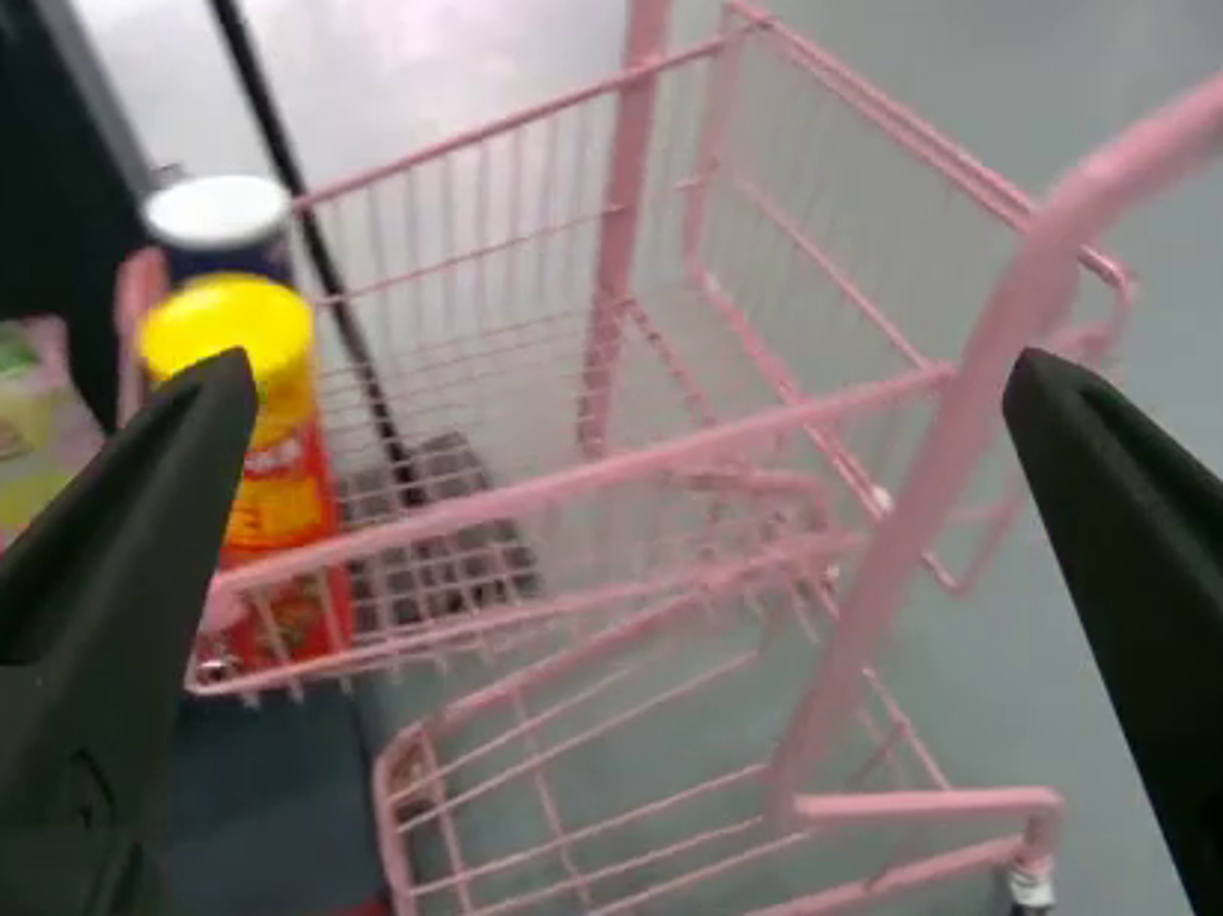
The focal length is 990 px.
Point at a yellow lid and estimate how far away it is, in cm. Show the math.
Position in the image: (233, 310)
Edges: (146, 320), (312, 339)
Apparent size = sqrt((312 - 146)^2 + (339 - 320)^2) = 167 px
Physical size: about 6.7 cm
Depth = focal length * physical size / apparent size = 990 * 6.7 / 167 = 39.7 cm
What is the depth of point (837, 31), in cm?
241.5
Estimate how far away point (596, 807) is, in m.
1.033
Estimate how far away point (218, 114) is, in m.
2.243
